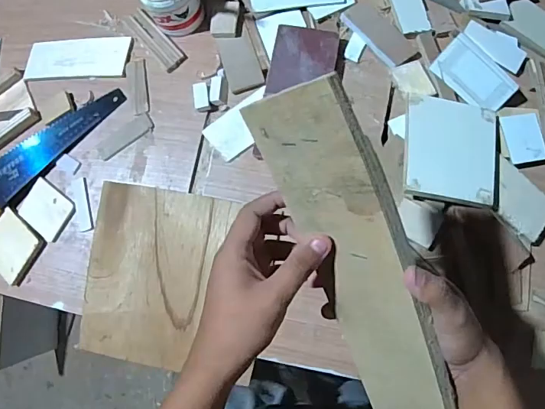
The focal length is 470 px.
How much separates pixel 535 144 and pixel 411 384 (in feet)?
1.54

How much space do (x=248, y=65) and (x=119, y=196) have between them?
0.28m

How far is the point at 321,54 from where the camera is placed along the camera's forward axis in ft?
2.23

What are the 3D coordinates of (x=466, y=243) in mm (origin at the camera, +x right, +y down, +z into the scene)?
(281, 49, 646)

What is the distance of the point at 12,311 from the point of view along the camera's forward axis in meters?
1.15

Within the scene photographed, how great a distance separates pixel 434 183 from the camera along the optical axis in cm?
61.5

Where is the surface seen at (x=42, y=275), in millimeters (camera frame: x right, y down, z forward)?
(-372, 100, 692)

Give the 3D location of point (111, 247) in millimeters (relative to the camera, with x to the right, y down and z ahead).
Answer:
(-244, 59, 685)

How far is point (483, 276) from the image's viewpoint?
2.099 feet

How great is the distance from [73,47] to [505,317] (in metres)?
0.83

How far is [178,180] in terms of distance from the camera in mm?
699

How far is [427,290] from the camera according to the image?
310 mm

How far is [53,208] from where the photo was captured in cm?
70.1

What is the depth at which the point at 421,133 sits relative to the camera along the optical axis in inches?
24.97

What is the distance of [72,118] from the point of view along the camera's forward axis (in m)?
0.72
